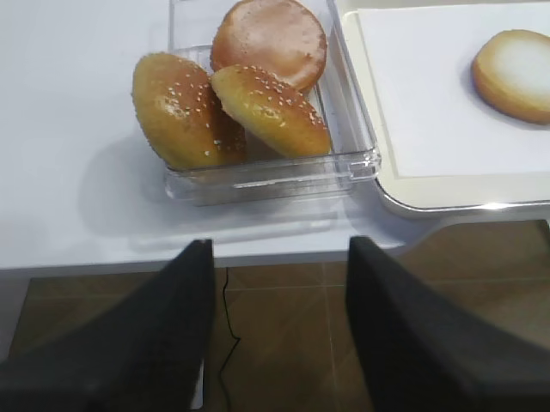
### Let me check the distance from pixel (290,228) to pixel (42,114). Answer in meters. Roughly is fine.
approximately 0.23 m

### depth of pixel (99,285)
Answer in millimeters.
approximately 1130 mm

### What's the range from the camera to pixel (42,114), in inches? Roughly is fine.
approximately 14 in

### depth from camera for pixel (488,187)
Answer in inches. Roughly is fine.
approximately 11 in

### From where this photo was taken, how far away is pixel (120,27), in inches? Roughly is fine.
approximately 16 in

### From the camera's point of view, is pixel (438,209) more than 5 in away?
yes

